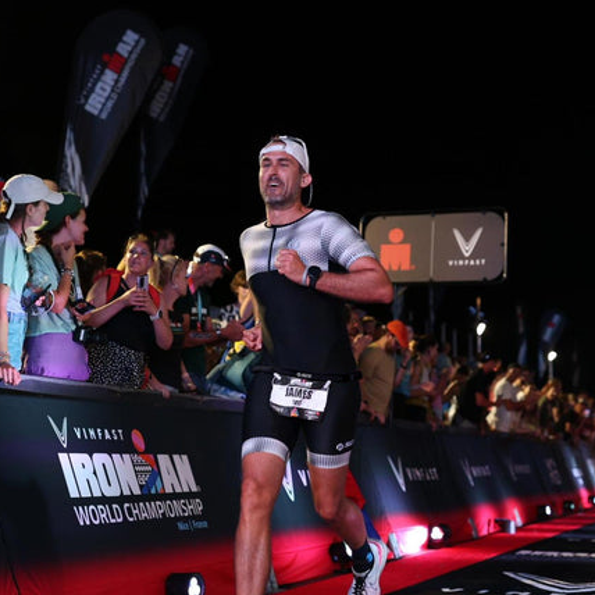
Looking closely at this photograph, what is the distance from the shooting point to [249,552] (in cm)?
418

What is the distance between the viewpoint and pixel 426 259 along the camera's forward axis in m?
19.7

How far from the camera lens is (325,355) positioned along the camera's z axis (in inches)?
177

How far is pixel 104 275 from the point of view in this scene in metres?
7.66

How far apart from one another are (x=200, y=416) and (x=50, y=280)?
130 cm

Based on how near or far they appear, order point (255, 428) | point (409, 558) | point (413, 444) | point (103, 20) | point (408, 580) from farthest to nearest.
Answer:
1. point (103, 20)
2. point (413, 444)
3. point (409, 558)
4. point (408, 580)
5. point (255, 428)

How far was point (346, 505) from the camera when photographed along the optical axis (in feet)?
16.4

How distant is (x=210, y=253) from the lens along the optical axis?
28.4 feet

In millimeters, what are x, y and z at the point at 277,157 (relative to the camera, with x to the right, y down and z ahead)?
(-89, -617, 4649)

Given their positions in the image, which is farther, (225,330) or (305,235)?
(225,330)

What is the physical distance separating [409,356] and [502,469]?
2.45 meters

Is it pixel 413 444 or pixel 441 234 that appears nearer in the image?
pixel 413 444

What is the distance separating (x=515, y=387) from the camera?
1889 cm

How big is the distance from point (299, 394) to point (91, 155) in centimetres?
945

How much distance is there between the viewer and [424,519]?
404 inches

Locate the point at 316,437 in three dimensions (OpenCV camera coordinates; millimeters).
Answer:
(82, 611, 4560)

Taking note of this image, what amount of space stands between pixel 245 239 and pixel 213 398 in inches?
98.7

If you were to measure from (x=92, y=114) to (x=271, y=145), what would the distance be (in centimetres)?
914

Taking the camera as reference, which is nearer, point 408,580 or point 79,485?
point 79,485

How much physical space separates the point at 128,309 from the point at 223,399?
924 mm

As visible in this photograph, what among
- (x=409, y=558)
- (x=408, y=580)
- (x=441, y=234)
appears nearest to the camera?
(x=408, y=580)

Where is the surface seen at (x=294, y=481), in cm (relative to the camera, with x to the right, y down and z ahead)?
(-3, 137, 776)

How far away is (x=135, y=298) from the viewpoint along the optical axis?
7.01m
